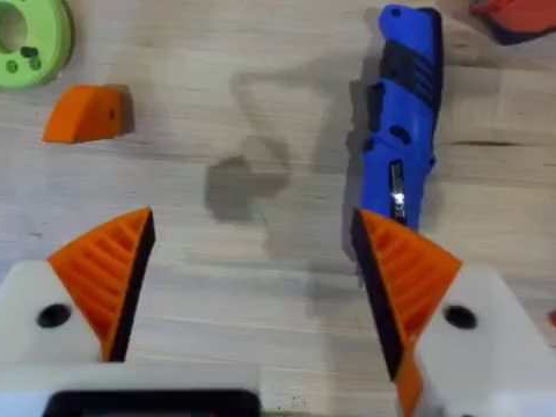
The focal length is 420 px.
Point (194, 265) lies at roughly 37.5 cm from the camera.
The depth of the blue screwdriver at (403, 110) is 30.9 cm.
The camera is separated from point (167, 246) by 37.0 cm.
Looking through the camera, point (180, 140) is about 34.9 cm away.
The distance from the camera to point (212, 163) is 35.4 cm.
